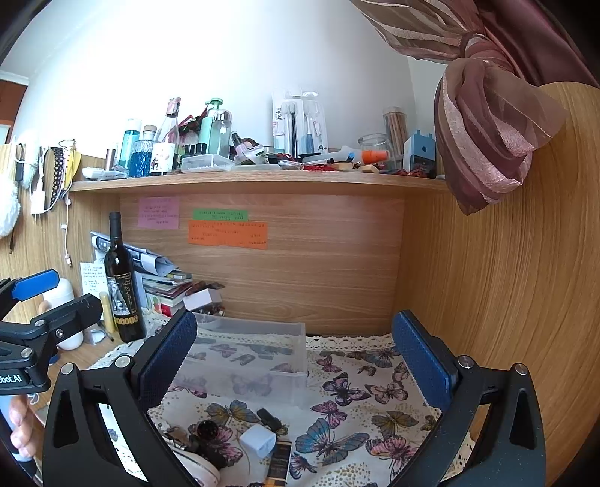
Is it more than 4 inches from the camera to the black round cap at pixel x=206, y=430? (Y/N) Y.
From where this photo was taken, how far away is the white plug adapter at pixel x=257, y=442, in inches? Round it. 8 inches.
From where this photo was taken, how far away is the small black stick at pixel x=268, y=415, in inches? Round it. 11 inches.
What depth does the camera see the butterfly-print cloth at pixel x=352, y=393 at, in inches? Round it. 13 inches.
What's the range from the camera to the dark wine bottle at pixel x=122, y=281, in inches? Round it. 15 inches.
What distance is the spot at x=180, y=390 from the camera at, in inches? Round it. 12 inches.
